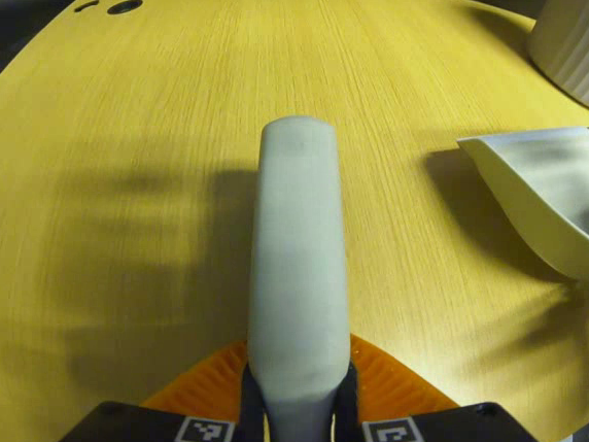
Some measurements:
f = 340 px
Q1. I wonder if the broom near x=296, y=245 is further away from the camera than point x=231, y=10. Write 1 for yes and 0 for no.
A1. 0

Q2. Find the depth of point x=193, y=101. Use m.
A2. 0.258 meters

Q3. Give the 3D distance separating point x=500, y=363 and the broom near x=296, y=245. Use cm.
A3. 17.9 centimeters

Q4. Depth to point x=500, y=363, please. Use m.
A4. 0.173 meters

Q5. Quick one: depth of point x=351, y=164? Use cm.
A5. 23.8 centimeters

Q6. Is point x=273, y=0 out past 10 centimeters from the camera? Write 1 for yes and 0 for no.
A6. 1

